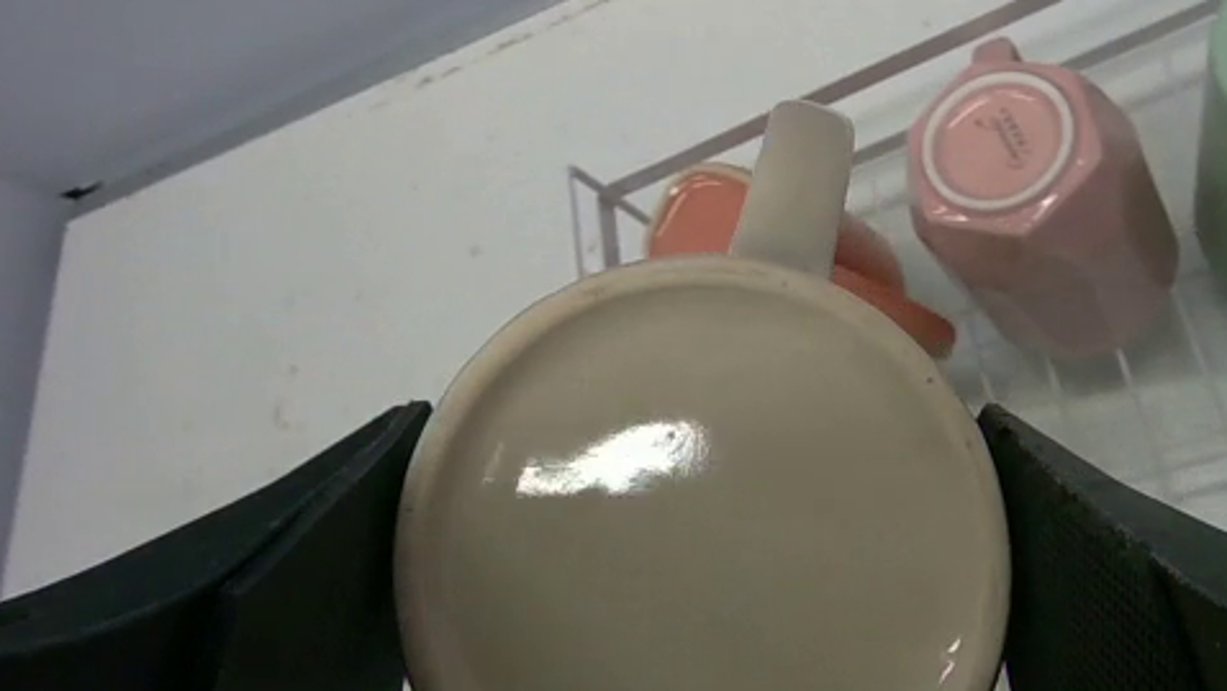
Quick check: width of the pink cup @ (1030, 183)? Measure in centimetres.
Approx. 7.1 centimetres.

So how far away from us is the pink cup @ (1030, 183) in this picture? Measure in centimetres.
Approx. 30.2 centimetres.

